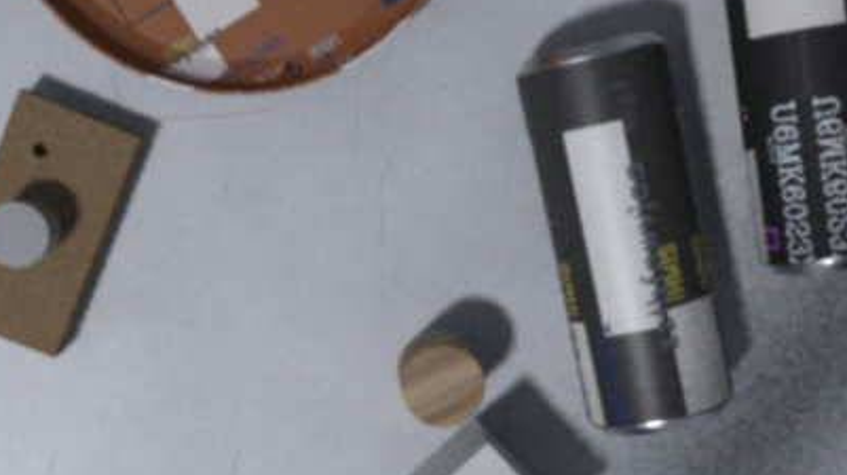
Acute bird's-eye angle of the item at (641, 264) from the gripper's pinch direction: 78 deg
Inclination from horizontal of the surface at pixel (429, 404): 0 deg
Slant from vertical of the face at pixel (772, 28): 46 deg
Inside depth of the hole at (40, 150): 0.3 in
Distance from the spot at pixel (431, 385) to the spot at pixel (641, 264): 3.3 in
